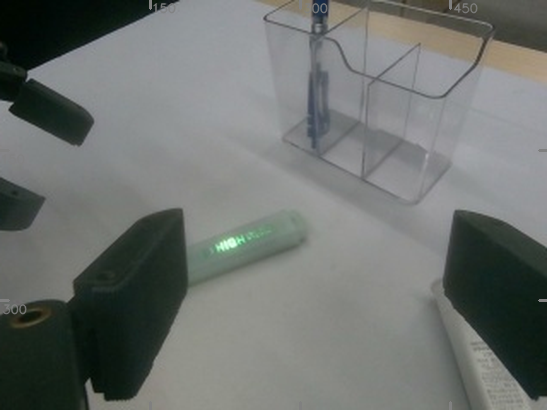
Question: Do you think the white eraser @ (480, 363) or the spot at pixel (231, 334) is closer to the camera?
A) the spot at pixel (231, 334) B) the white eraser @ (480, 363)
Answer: B)

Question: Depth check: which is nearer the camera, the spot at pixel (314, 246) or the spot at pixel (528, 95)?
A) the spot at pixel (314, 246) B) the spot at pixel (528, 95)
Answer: A)

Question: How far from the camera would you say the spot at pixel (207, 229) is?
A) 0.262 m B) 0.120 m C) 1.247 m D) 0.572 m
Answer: A)

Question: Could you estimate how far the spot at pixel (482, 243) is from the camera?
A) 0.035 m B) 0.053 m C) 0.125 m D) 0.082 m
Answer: D)

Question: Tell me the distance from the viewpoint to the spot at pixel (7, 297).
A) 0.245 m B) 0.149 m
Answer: A)

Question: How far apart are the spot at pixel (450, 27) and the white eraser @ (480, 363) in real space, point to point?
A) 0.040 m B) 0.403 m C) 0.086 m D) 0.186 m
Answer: D)

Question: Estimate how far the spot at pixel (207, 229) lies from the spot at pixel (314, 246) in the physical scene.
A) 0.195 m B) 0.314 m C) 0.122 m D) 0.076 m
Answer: D)

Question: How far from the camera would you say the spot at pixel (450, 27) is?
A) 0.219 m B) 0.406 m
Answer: A)

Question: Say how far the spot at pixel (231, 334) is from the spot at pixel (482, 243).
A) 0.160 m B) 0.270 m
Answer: A)

